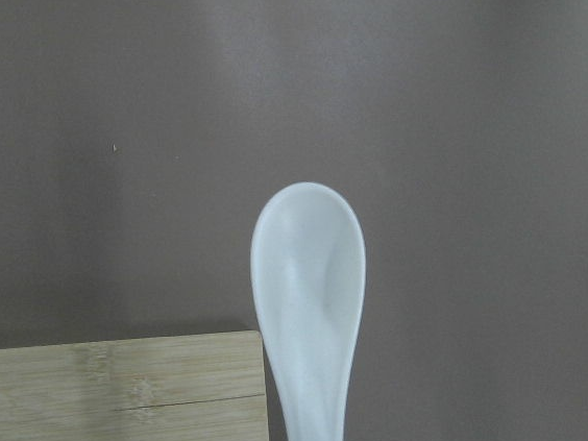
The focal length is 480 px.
what depth is point (205, 363) at
Report lengths in cm.
roughly 24.7 centimetres
Give me the depth of point (399, 287). Report lengths in cm.
roughly 30.1 centimetres
How far from the camera would you say point (548, 4) is (cm)?
roughly 39.4 centimetres
Find the depth of point (546, 382). Report lengths in cm.
roughly 31.1 centimetres
Would you say point (269, 118) or point (59, 272) is farther from the camera?
point (269, 118)
Camera distance of point (64, 47) (cm)?
roughly 28.5 centimetres
